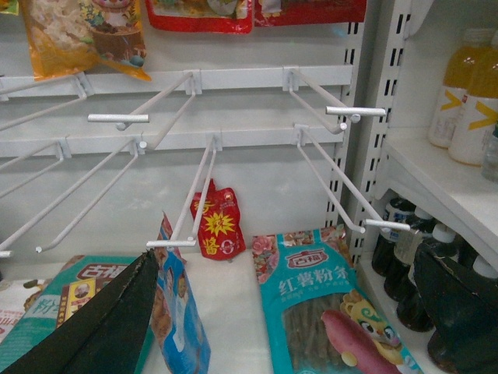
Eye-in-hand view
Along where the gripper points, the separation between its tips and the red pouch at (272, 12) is 42.4 cm.
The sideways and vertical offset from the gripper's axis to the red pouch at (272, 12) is 1.6 cm right and 7.1 cm up.
